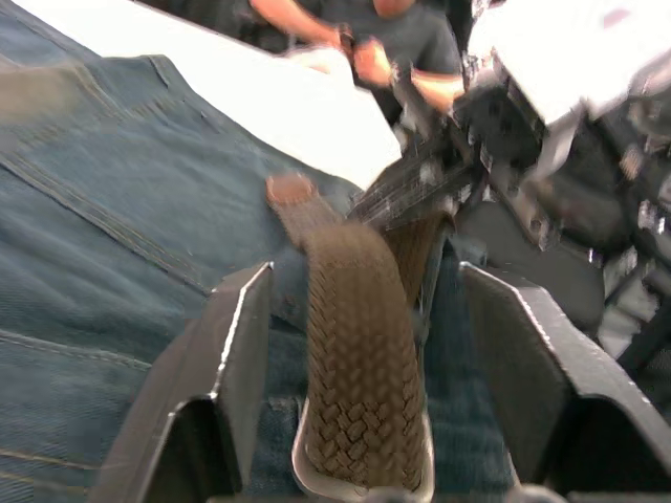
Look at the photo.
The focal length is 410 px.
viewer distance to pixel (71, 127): 24 cm
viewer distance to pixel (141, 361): 14 cm
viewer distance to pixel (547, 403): 6 cm
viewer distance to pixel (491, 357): 9 cm
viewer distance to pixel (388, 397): 10 cm
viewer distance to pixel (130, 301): 16 cm
